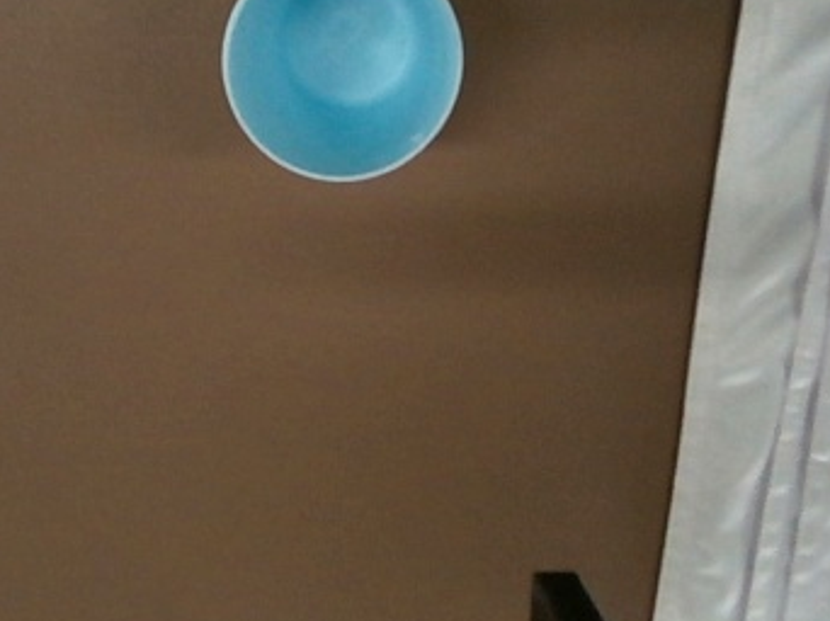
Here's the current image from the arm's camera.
how far sideways is the blue cup from the tool tip
Measure in centimetres. Roughly is fine. Count right as positive. 2
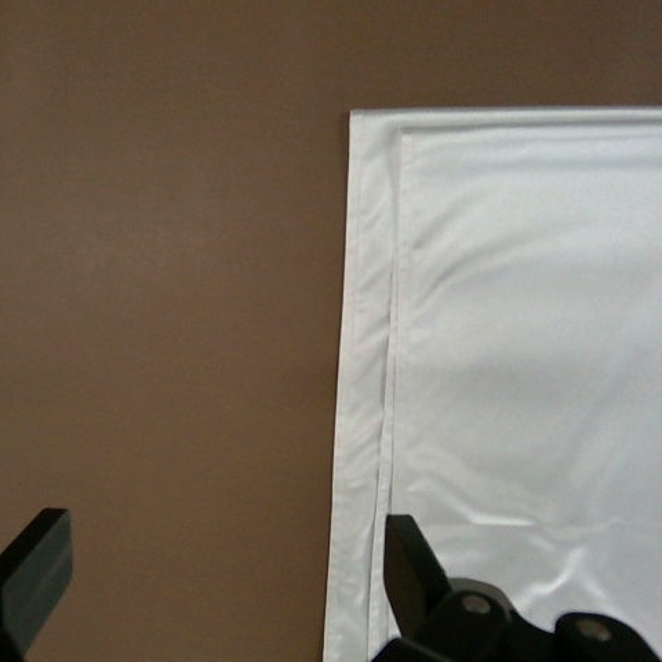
how far sideways is the cloth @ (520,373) from the tool tip
Measure in centimetres. Roughly is fine. Positive means right. 24
